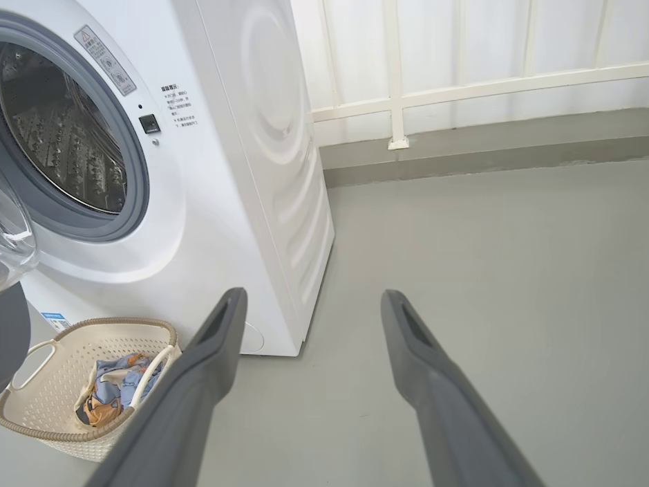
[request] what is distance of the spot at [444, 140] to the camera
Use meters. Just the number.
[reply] 1.205
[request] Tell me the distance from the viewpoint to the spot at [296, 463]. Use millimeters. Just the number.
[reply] 494
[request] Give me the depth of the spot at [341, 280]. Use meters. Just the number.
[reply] 0.813
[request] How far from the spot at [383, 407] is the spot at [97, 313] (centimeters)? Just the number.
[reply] 57.4
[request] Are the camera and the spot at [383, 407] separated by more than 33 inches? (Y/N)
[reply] N
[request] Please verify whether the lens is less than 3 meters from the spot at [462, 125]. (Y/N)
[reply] Y
